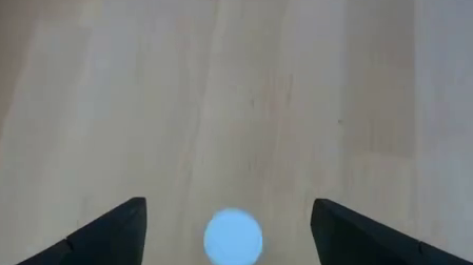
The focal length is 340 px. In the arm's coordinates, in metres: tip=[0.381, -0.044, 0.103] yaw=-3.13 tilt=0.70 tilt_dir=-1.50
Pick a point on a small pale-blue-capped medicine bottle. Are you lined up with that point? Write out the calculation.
Small pale-blue-capped medicine bottle: pixel (233, 238)
Spot straight below the gripper: (226, 237)
Error right in the image ≈ 0.003 m
Error up in the image ≈ 0.000 m
Image right, in the arm's axes = (cos(yaw), sin(yaw)) = (cos(-3.13), sin(-3.13)) = (-1.000, -0.012)
Image up, in the arm's axes = (-sin(yaw), cos(yaw)) = (0.012, -1.000)
Move = error right × image right + error up × image up = 0.003 × (-1.000, -0.012) + 0.000 × (0.012, -1.000) = (-0.003, 0.000) m
Target = tip + move = (0.381, -0.044) + (-0.003, 0.000) = (0.378, -0.044) m
Length of the move = √((-0.003)² + 0.000²) = 0.003 m
Lined up (within 0.02 m)? 0.003 < 0.02, so yes
